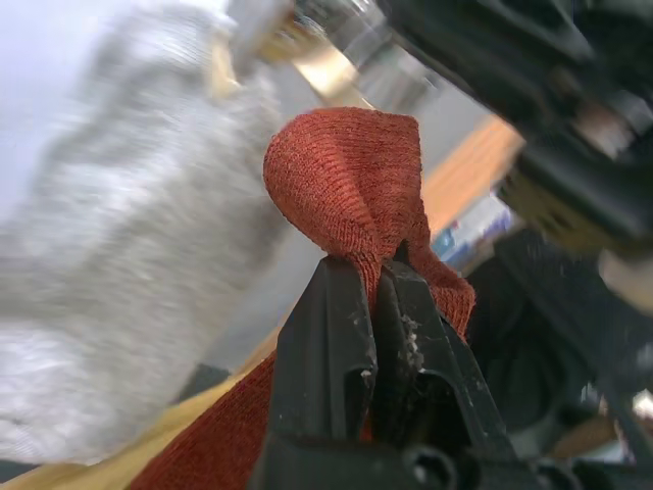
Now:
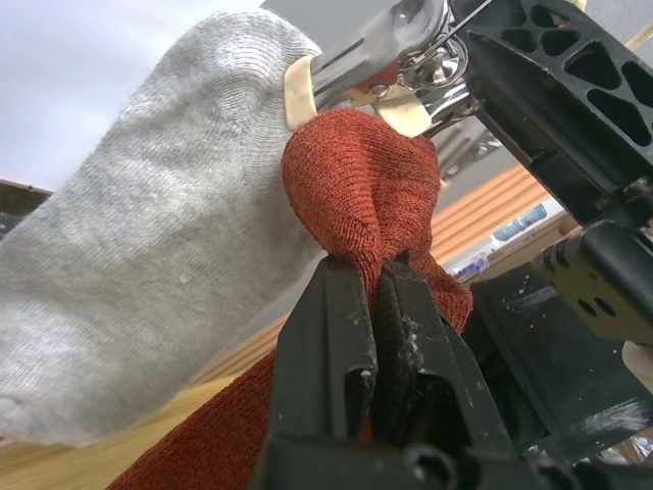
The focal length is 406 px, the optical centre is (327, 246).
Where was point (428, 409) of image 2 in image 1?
on the gripper
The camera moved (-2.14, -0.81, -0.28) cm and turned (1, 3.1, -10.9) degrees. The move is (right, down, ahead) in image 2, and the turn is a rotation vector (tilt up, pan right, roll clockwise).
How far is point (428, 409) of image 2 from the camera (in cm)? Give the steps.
In image 1: it moves with the camera, so can't triangulate
Estimated depth ~ 6.4 cm
